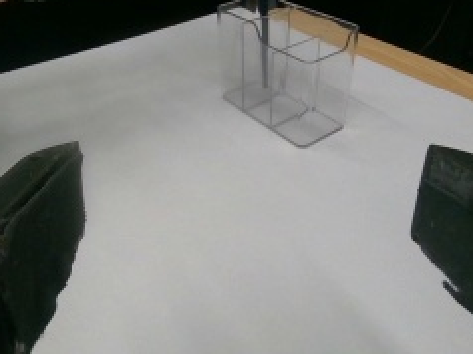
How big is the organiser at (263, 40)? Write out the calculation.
True size ≈ 12.4 cm
Edges: (273, 130), (290, 2)
Apparent size = sqrt((290 - 273)^2 + (130 - 2)^2) = 129 px
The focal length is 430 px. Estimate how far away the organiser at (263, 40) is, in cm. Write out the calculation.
Depth = focal length * true size / apparent size = 430 * 12.4 / 129 = 41.3 cm
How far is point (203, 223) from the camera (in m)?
0.329
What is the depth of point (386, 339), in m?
0.247
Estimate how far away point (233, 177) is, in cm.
36.9
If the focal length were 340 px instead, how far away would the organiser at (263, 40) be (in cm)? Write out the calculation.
Depth = focal length * true size / apparent size = 340 * 12.4 / 129 = 32.7 cm
